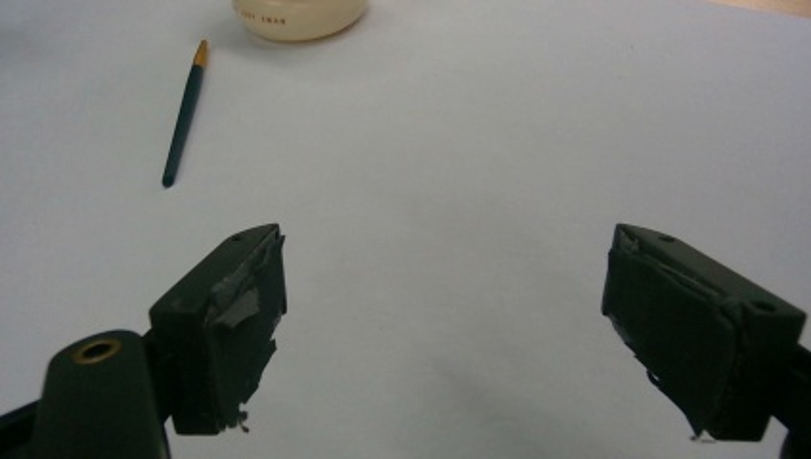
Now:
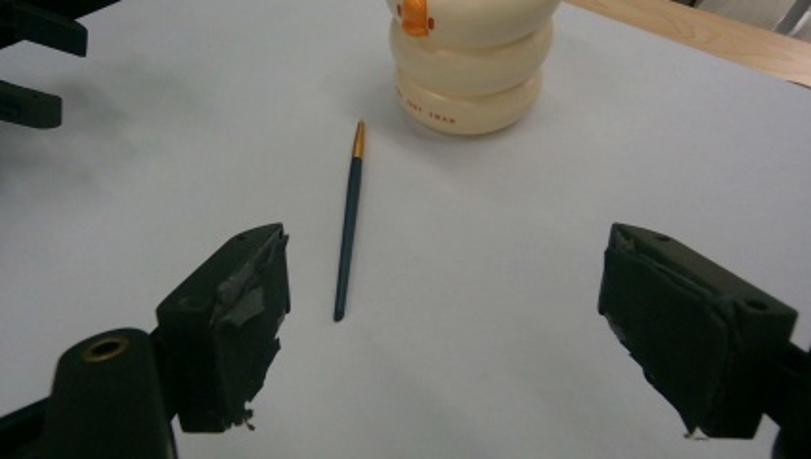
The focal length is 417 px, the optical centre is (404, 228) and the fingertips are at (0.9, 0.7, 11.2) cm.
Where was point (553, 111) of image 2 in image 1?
[396, 6]
